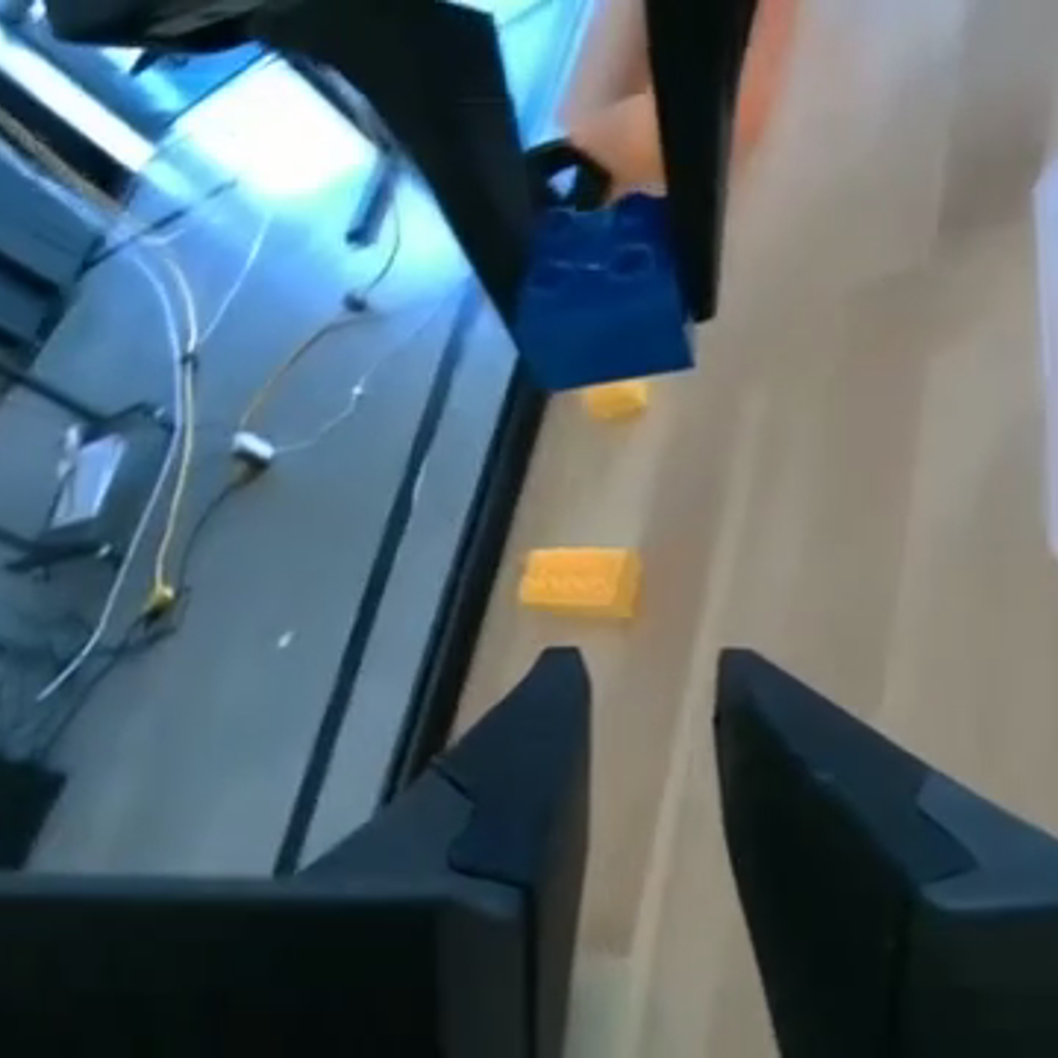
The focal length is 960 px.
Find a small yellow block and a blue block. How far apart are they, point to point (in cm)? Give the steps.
Small yellow block: pixel (583, 577), depth ≈ 50.2 cm
Blue block: pixel (601, 321), depth ≈ 18.5 cm
Offset in the image plane ≈ 6.2 cm
Depth offset = 50.2 - 18.5 = 31.7 cm
Straight-line distance = √(offset in the image plane² + depth offset²) = √(6.2² + 31.7²) = 32.3 cm
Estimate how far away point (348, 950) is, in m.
0.035
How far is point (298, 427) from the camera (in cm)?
270.8
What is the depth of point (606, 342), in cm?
18.8
